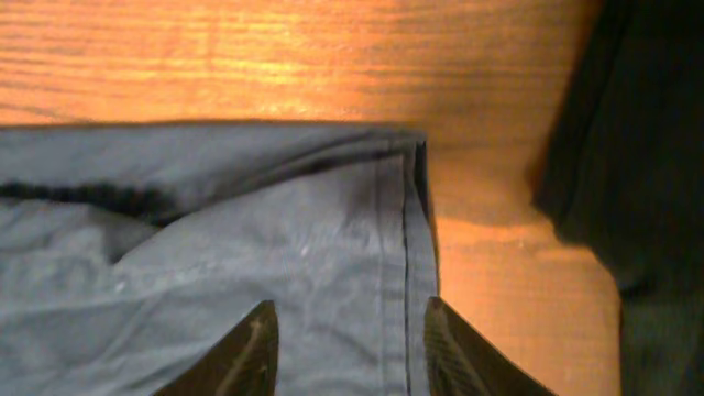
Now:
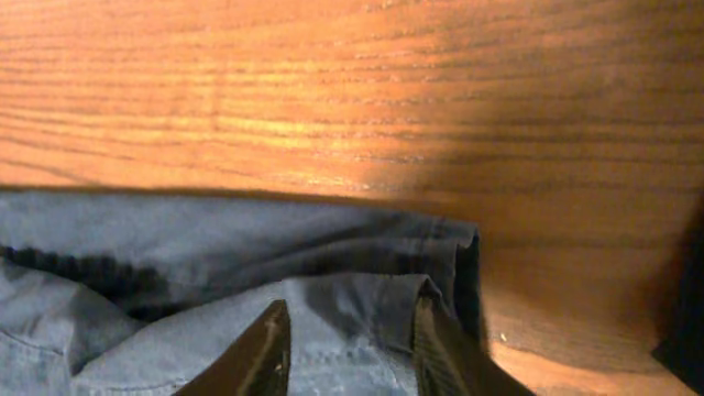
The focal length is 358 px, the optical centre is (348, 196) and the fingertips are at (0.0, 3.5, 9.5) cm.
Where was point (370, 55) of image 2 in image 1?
[343, 11]
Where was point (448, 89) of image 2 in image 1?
[402, 39]
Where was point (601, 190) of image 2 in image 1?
[501, 109]
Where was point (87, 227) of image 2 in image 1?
[82, 158]
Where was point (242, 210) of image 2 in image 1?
[242, 135]
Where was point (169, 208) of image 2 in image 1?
[172, 137]
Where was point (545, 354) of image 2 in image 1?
[470, 221]
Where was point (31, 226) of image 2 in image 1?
[18, 160]
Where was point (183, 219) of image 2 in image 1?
[185, 146]
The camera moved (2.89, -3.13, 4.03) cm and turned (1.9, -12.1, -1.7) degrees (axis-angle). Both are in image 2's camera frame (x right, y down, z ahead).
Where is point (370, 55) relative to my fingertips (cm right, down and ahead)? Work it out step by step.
In image 1: (343, 11)
Lens distortion: small
Corrected for the turn = (343, 11) rotated by (-1.9, 12.1, 1.7) degrees = (424, 23)
Disparity in x = 424 − 370 = 54 px
Pixels from centre = 424 − 348 = 76 px
Depth = (focal length × move right − pixels from centre × move ahead) / disparity = (358 × 2.89 − 76 × 4.03) / 54 = (1034.62 − 306.28) / 54 = 728.34 / 54 = 13.5 cm
Right of the camera = (x − centre x) × depth / focal length = (370 − 348) × 13.5 / 358 = 0.8 cm
Down from the camera = (y − centre y) × depth / focal length = (55 − 196) × 13.5 / 358 = -5.3 cm
From the fingertips = (right, down, depth) − fingertips = (0.8, -5.3, 13.5) − (0.0, 3.5, 9.5) = (0.8, -8.8, 4.0) cm
Between the fingers? no
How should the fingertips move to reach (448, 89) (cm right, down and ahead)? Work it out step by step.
In image 1: (402, 39)
Lens distortion: small
Corrected for the turn = (402, 39) rotated by (-1.9, 12.1, 1.7) degrees = (487, 47)
Disparity in y = 47 − 89 = -42 px
Pixels from centre = 47 − 196 = -149 px
Depth = (focal length × move down − pixels from centre × move ahead) / disparity = (358 × (-3.13) − (-149) × 4.03) / (-42) = (-1120.54 − (-600.47)) / (-42) = -520.07 / (-42) = 12.4 cm
Right of the camera = (x − centre x) × depth / focal length = (448 − 348) × 12.4 / 358 = 3.5 cm
Down from the camera = (y − centre y) × depth / focal length = (89 − 196) × 12.4 / 358 = -3.7 cm
From the fingertips = (right, down, depth) − fingertips = (3.5, -3.7, 12.4) − (0.0, 3.5, 9.5) = (3.5, -7.2, 2.9) cm
Between the fingers? no
